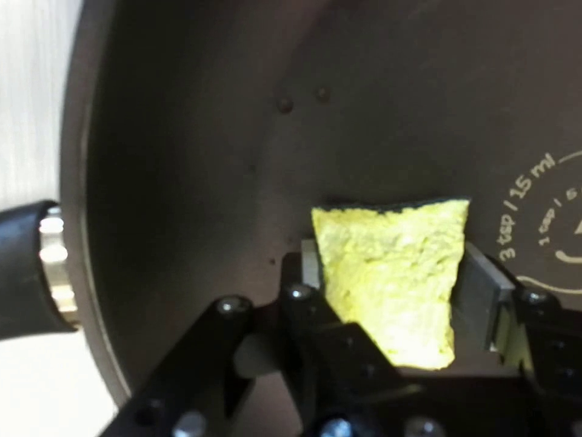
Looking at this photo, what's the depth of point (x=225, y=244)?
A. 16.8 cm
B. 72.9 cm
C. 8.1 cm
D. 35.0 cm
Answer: A
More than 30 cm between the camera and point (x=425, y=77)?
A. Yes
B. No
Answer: B
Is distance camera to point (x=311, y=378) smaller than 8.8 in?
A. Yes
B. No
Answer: A
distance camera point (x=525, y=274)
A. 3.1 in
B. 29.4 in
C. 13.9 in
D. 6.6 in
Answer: D
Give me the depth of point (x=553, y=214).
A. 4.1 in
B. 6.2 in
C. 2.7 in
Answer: B
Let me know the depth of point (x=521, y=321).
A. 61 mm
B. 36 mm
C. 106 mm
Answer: C
